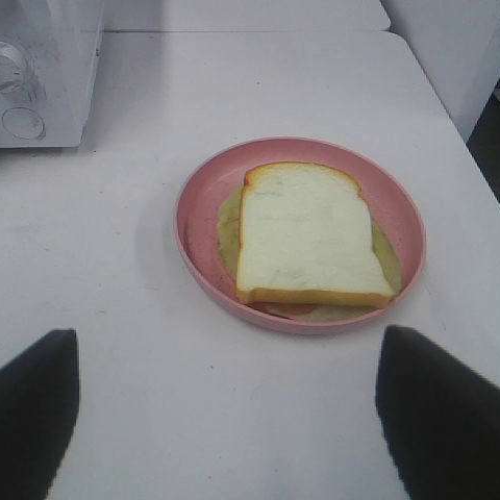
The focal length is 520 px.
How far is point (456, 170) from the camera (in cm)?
53.3
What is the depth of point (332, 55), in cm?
66.4
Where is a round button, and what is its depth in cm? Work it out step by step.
Location: (22, 122)
Edges: (3, 123), (44, 123)
Size in pixels = 44 − 3 = 41 px
Physical size ≈ 3.6 cm
Distance from the camera = focal length × physical size / size in pixels = 520 × 3.6 / 41 = 45.7 cm
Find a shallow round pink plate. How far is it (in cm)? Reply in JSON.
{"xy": [214, 181], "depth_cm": 48.5}
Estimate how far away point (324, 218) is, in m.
0.41
